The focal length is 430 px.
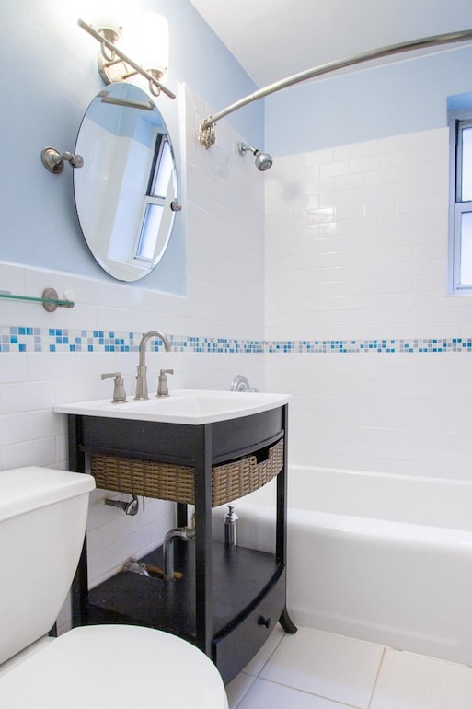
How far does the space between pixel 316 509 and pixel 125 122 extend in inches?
78.7

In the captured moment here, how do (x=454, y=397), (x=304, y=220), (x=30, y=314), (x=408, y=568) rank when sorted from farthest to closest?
(x=304, y=220), (x=454, y=397), (x=408, y=568), (x=30, y=314)

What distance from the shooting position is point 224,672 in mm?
1118

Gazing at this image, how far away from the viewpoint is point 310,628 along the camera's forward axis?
1.58 metres

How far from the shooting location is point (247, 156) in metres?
2.47

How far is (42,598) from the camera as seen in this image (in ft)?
3.04

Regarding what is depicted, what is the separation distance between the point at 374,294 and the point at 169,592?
5.92ft

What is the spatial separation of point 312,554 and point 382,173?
1981mm

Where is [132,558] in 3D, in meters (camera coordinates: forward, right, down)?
(1.52, -0.37, 0.73)

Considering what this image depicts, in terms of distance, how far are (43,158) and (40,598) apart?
1.12 meters

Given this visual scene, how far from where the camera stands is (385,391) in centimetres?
235

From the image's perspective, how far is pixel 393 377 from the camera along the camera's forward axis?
7.65 feet

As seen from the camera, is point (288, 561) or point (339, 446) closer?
point (288, 561)

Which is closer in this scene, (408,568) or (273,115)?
(408,568)

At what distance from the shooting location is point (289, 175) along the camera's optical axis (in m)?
2.63

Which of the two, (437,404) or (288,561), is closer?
(288,561)

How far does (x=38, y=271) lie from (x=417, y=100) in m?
2.15

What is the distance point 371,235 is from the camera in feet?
7.88

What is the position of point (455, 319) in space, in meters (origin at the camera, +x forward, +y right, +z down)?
(2.20, 1.14, -0.18)

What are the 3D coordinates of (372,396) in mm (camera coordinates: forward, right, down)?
(2378, 767, 238)

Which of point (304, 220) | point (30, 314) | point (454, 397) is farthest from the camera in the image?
point (304, 220)

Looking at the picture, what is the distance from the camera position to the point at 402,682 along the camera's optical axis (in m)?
1.29

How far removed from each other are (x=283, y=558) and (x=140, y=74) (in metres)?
1.75
